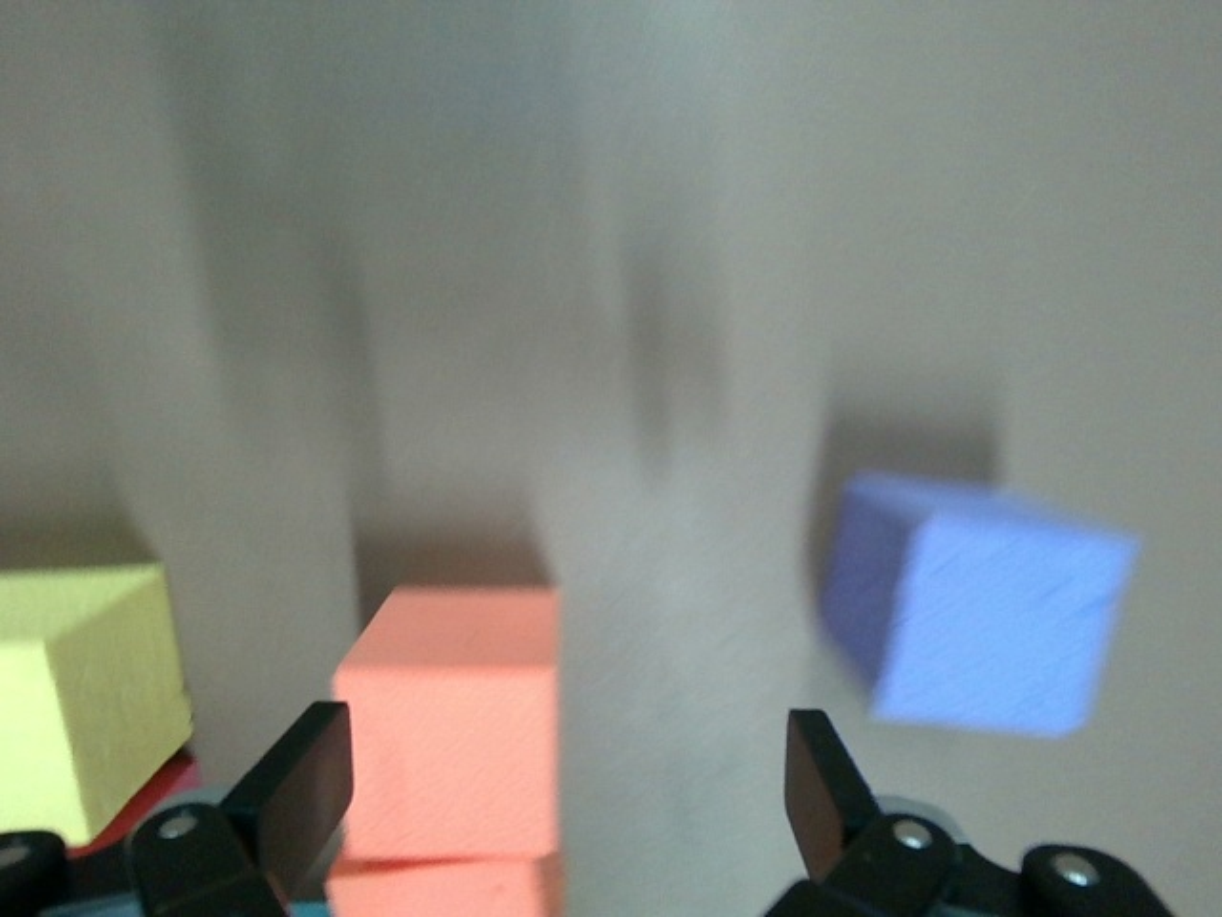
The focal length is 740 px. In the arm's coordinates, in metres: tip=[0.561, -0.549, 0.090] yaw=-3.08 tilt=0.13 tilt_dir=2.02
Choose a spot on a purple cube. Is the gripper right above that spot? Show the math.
Purple cube: at (974, 600)
Where the gripper would land: (573, 588)
Offset right in the picture ≈ 0.111 m
Offset up in the picture ≈ 0.015 m
Picture right, in the arm's axes = (cos(yaw), sin(yaw)) = (cos(-3.08), sin(-3.08)) = (-0.998, -0.062)
Picture up, in the arm's axes = (-sin(yaw), cos(yaw)) = (0.062, -0.998)
Move = offset right × picture right + offset up × picture up = 0.111 × (-0.998, -0.062) + 0.015 × (0.062, -0.998) = (-0.110, -0.022) m
New position = tip + move = (0.561, -0.549) + (-0.110, -0.022) = (0.451, -0.571) m
Distance to move = √((-0.110)² + (-0.022)²) = 0.112 m
Lined up (within 0.02 m)? 0.112 ≥ 0.02, so no
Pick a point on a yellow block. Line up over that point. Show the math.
Yellow block: at (96, 707)
Where the gripper would land: (573, 588)
Offset right in the picture ≈ -0.140 m
Offset up in the picture ≈ -0.014 m
Picture right, in the arm's axes = (cos(yaw), sin(yaw)) = (cos(-3.08), sin(-3.08)) = (-0.998, -0.062)
Picture up, in the arm's axes = (-sin(yaw), cos(yaw)) = (0.062, -0.998)
Move = offset right × picture right + offset up × picture up = -0.140 × (-0.998, -0.062) + (-0.014) × (0.062, -0.998) = (0.139, 0.023) m
New position = tip + move = (0.561, -0.549) + (0.139, 0.023) = (0.700, -0.526) m
Distance to move = √(0.139² + 0.023²) = 0.141 m
Already lined up (within 0.02 m)? 0.141 ≥ 0.02, so no
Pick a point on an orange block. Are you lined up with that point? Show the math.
Orange block: at (447, 686)
Where the gripper would land: (573, 588)
Offset right in the picture ≈ -0.032 m
Offset up in the picture ≈ 0.002 m
Picture right, in the arm's axes = (cos(yaw), sin(yaw)) = (cos(-3.08), sin(-3.08)) = (-0.998, -0.062)
Picture up, in the arm's axes = (-sin(yaw), cos(yaw)) = (0.062, -0.998)
Move = offset right × picture right + offset up × picture up = -0.032 × (-0.998, -0.062) + 0.002 × (0.062, -0.998) = (0.032, 0.000) m
New position = tip + move = (0.561, -0.549) + (0.032, 0.000) = (0.593, -0.549) m
Distance to move = √(0.032² + 0.000²) = 0.032 m
Lined up (within 0.02 m)? 0.032 ≥ 0.02, so no
